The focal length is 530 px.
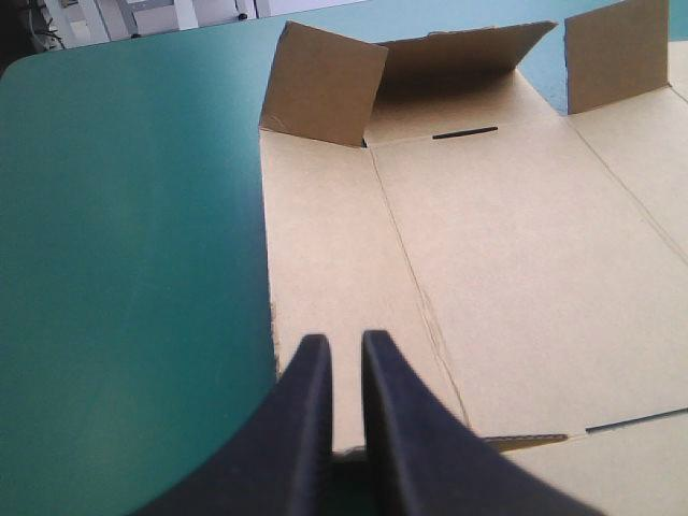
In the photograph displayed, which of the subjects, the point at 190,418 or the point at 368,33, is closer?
the point at 190,418

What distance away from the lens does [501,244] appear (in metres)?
0.37

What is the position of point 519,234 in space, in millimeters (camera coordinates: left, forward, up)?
(-127, 377, -2)

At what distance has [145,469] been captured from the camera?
270mm

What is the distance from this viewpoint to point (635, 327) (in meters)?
0.32

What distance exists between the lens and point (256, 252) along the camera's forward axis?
0.38 meters

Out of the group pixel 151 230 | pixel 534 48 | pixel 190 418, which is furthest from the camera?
pixel 534 48

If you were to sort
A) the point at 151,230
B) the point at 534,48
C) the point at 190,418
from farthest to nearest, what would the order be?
the point at 534,48
the point at 151,230
the point at 190,418

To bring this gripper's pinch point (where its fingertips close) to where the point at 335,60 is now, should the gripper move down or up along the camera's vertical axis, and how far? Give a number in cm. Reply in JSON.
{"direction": "up", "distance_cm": 16.3}

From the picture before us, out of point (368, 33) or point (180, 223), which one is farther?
point (368, 33)

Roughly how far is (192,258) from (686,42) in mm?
543

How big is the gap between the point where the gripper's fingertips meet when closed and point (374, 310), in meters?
0.21

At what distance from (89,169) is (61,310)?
0.16m

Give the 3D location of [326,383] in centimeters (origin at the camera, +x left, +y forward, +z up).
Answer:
(0.3, 9.6, -2.7)

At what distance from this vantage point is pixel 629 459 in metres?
0.26

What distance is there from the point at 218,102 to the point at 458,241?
290 millimetres

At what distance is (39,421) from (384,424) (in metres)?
0.28

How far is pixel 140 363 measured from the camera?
31.4 cm

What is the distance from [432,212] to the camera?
1.304 feet

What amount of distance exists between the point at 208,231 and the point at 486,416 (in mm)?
229

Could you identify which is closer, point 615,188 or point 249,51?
point 615,188

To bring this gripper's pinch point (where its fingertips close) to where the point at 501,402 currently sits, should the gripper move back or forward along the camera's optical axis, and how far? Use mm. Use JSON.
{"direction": "forward", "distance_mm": 167}

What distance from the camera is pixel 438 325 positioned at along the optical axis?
12.76 inches

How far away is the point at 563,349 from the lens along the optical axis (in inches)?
12.15

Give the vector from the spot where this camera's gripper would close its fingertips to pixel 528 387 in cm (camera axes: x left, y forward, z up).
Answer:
(-10.1, 17.2, -5.4)

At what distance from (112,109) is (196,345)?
1.032ft

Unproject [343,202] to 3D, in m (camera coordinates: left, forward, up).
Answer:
(-0.002, 0.405, 0.022)
